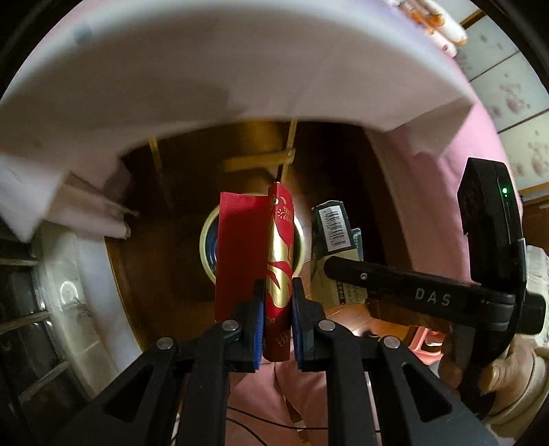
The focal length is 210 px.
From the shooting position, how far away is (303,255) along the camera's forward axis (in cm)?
49.0

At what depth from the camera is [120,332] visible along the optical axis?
17.30 inches

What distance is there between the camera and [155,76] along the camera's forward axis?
10.6 centimetres

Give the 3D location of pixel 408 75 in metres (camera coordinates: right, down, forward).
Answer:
(0.149, -0.174, 0.151)

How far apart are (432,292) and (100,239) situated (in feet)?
2.28

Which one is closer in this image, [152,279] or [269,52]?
[269,52]

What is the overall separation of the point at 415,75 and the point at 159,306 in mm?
814

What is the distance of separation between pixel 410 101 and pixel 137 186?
771 millimetres

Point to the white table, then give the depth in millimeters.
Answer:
(240, 69), 130 millimeters

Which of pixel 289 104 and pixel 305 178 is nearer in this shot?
pixel 289 104

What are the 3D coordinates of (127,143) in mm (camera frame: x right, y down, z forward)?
(-158, -95, 174)

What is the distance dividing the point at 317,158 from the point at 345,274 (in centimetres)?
76.9

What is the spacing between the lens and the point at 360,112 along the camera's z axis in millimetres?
231

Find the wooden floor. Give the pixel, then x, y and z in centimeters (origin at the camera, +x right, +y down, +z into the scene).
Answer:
(165, 240), at (-35.3, 2.7, 62.5)

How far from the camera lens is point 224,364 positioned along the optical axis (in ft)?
0.18

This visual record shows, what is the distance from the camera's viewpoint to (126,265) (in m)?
0.57

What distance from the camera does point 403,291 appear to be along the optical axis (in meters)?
0.09

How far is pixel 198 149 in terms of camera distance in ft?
2.28

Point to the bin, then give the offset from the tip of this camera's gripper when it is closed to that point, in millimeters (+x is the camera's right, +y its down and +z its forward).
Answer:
[208, 237], offset (-146, -24, 327)

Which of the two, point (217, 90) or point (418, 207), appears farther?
point (418, 207)
